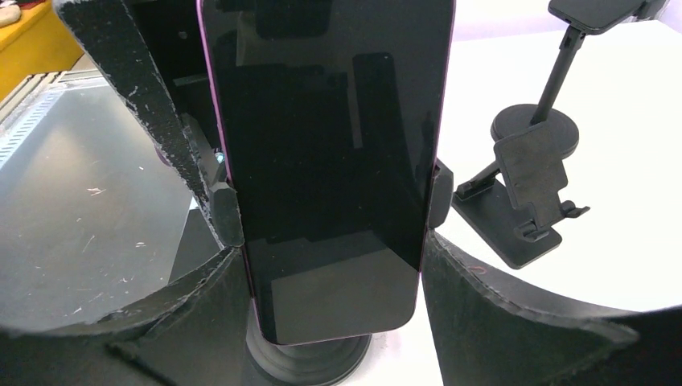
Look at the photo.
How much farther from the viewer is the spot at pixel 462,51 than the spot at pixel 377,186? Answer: approximately 22.3 in
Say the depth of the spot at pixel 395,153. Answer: approximately 4.6 in
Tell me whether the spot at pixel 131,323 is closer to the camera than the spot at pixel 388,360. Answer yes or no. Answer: yes
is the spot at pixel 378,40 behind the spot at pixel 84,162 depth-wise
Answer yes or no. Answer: no
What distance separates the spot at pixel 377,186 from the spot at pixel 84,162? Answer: approximately 23.8 in
